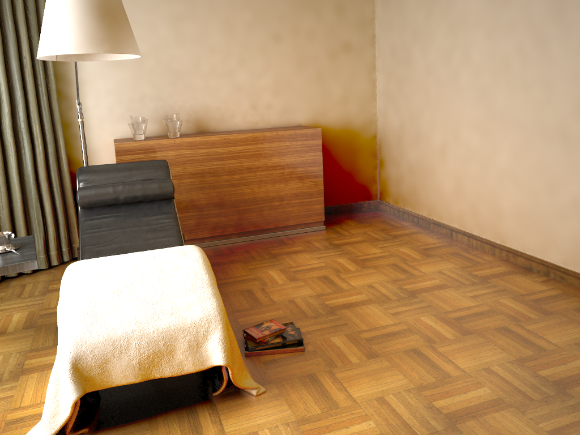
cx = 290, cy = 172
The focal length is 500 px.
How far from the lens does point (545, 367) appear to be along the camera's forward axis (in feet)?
7.03

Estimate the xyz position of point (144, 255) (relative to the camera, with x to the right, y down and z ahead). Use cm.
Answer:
(-66, 38, 227)

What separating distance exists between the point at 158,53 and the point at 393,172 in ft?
7.77

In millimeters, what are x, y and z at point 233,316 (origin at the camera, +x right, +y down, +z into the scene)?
(-312, 797, 2773)

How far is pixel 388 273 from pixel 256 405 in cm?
157

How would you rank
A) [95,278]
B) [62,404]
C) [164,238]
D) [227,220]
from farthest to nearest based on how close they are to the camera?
[227,220] → [164,238] → [95,278] → [62,404]

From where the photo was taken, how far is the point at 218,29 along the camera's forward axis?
429 cm

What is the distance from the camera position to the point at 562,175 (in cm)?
295

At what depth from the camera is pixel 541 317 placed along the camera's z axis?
259cm

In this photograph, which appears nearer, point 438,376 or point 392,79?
point 438,376

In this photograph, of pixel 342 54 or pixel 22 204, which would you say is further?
pixel 342 54

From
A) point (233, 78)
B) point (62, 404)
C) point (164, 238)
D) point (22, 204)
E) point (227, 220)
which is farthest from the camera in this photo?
point (233, 78)

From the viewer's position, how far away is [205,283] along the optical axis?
211 centimetres

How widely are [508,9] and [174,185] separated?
2.67 metres

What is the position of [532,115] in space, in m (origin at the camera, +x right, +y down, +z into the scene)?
(1.51, -0.36, 3.12)

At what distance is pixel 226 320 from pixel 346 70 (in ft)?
10.7

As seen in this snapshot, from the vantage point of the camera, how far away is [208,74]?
431cm

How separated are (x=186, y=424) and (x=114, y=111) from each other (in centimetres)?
285

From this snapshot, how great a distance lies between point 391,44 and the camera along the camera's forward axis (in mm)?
4561

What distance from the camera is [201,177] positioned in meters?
3.97

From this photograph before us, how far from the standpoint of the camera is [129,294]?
6.61 ft

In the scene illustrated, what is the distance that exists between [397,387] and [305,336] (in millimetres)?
593

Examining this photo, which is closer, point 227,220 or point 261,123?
point 227,220
